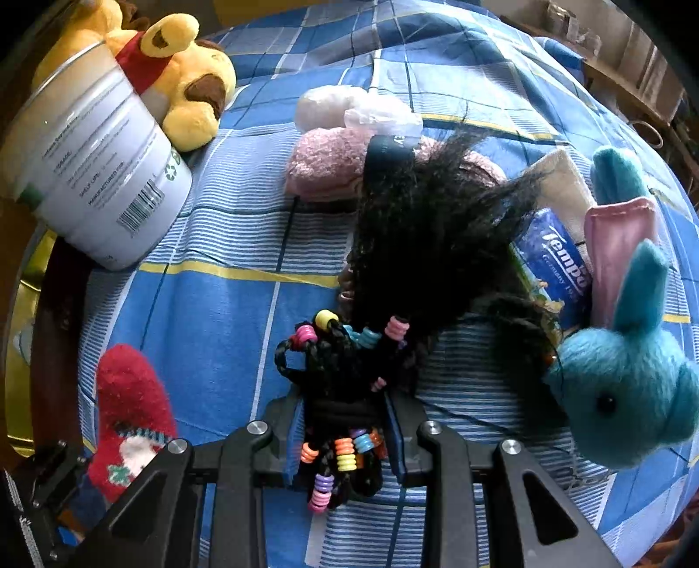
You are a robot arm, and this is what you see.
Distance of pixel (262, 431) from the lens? Depth: 7.5 centimeters.
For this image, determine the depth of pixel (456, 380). It's about 11.6 centimeters away.
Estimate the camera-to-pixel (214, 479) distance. It's 6.1 centimeters away.
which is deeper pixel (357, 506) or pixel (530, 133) That's pixel (530, 133).
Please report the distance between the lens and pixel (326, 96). 14.2 centimeters.
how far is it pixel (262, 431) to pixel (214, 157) The distance is about 22.6 centimeters.
